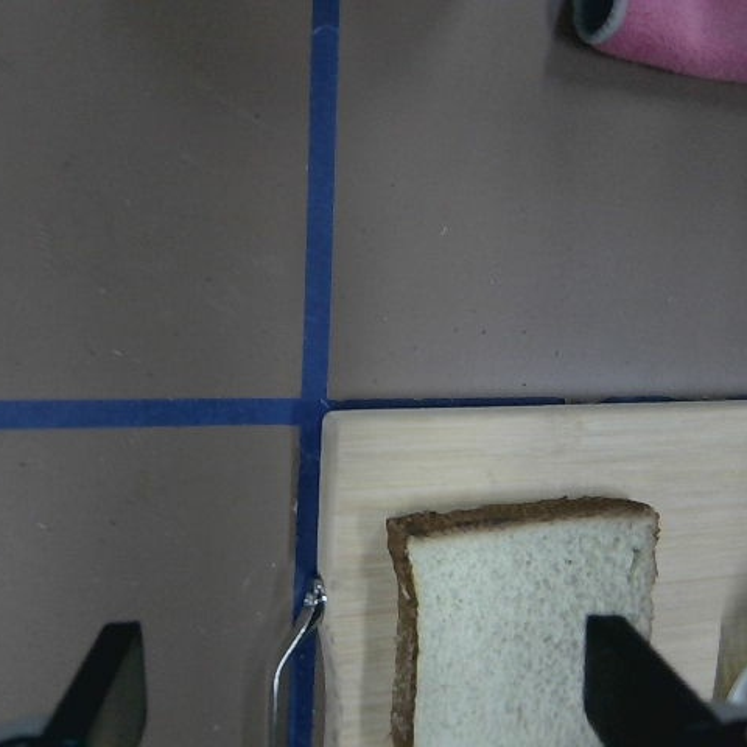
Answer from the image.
in-plane offset from the tool axis to the wooden cutting board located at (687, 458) (centimeters; use signs: + is left and down): (-14.1, -0.9)
axial distance tip to the wooden cutting board (centimeters): 13.2
camera-to-bread distance (centimeters): 26.1
sideways alignment to the bread (centimeters; positive means left): -5.8
